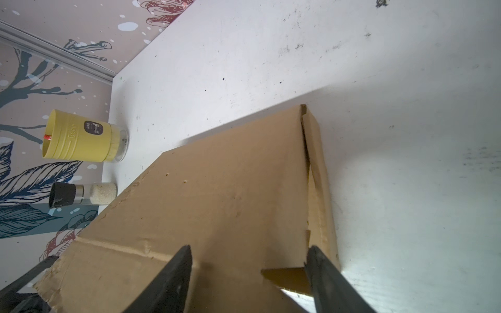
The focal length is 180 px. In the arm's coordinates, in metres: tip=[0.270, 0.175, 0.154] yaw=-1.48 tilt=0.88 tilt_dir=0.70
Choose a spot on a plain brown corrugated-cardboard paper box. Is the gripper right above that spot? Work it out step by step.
Plain brown corrugated-cardboard paper box: pixel (225, 196)
Going straight down, the gripper lands at: (316, 221)
Offset right in the picture: about -0.042 m
Offset up in the picture: about 0.029 m
Picture right, in the arm's axes = (cos(yaw), sin(yaw)) = (cos(-1.48), sin(-1.48)) = (0.091, -0.996)
Picture up, in the arm's axes = (-sin(yaw), cos(yaw)) = (0.996, 0.091)
Move = offset right * picture right + offset up * picture up = -0.042 * (0.091, -0.996) + 0.029 * (0.996, 0.091) = (0.025, 0.044) m
Target = tip + move = (0.270, 0.175) + (0.025, 0.044) = (0.295, 0.219) m
Length of the move = sqrt(0.025^2 + 0.044^2) = 0.051 m
Lined up (within 0.02 m)? 0.051 >= 0.02, so no
